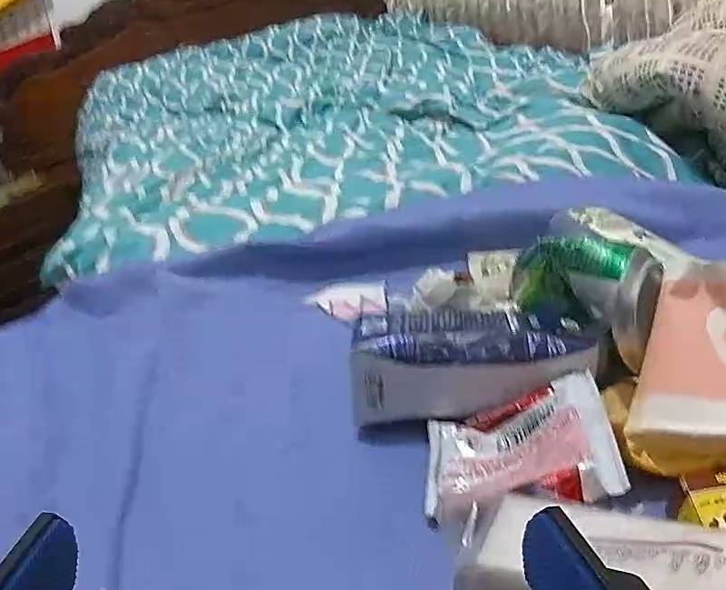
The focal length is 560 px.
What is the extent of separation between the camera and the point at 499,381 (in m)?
0.26

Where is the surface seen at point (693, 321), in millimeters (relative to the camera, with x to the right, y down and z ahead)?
(153, 7, 225)

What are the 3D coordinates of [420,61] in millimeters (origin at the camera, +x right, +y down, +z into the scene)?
(199, -770, 1721)

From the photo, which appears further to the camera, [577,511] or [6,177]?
[6,177]

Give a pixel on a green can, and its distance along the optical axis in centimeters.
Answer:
[583,274], 26.3 centimeters

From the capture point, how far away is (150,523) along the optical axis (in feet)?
0.77

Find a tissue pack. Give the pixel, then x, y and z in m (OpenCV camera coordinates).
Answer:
(665, 566), at (0.084, 0.069, 0.122)

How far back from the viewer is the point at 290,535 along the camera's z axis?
226mm

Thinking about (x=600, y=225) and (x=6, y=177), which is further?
(x=6, y=177)

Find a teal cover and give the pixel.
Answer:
[320,137]

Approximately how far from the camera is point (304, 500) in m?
0.24

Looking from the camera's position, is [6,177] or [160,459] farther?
[6,177]

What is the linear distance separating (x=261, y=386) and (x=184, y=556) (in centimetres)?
13.1

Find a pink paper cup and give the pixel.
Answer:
[720, 365]

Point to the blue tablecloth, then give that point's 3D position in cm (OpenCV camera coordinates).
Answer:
[229, 410], at (-7.8, 6.7, 31.3)

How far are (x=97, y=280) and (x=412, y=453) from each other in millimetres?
363

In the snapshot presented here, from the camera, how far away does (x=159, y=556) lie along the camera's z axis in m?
0.22

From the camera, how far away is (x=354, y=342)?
0.27 metres

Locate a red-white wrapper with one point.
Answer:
(520, 457)

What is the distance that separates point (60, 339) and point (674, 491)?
17.97 inches

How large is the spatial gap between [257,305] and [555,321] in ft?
0.78

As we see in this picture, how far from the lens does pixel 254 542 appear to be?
0.22m

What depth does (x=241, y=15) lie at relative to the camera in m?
1.98
